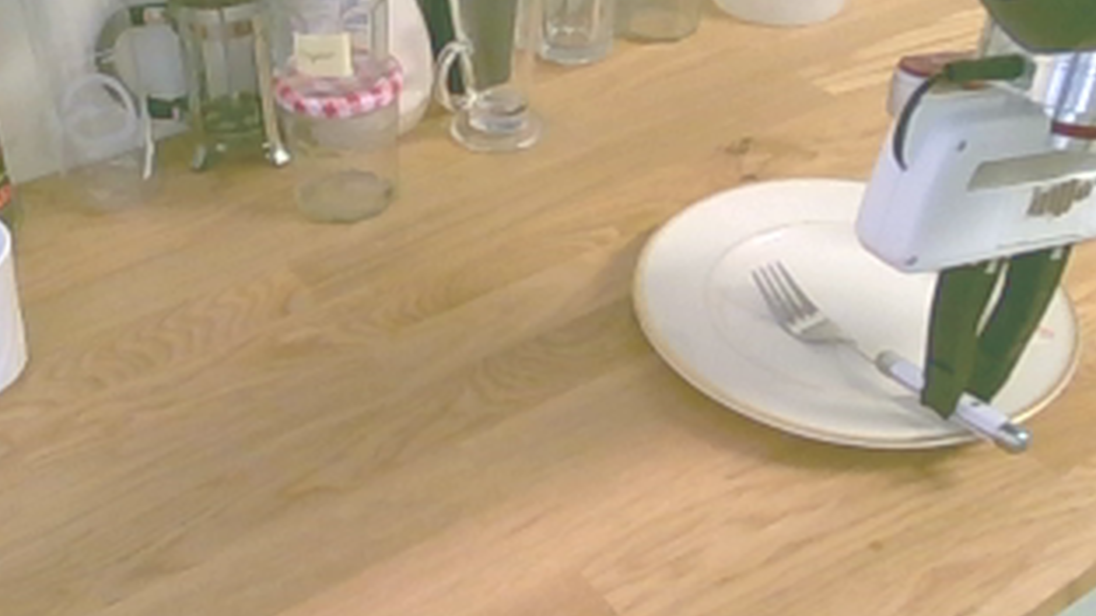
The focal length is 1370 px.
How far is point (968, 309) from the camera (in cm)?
67.5
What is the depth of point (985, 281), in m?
0.664
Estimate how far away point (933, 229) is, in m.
0.615
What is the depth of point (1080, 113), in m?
0.602
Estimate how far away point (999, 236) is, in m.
0.640
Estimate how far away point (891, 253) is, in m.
0.615
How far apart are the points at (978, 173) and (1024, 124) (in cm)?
2.9
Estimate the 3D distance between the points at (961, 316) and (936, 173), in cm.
11.2
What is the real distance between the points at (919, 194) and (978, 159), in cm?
3.6
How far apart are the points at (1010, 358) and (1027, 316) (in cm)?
2.4
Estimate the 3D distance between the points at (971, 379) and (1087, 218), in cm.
9.7
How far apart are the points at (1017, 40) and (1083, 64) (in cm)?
10.6
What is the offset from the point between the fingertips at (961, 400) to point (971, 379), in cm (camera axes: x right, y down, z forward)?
-0.3, -1.3, -2.5
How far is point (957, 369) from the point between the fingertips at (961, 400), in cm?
3.3
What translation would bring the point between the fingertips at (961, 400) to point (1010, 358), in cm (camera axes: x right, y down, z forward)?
1.9, -2.3, -1.7
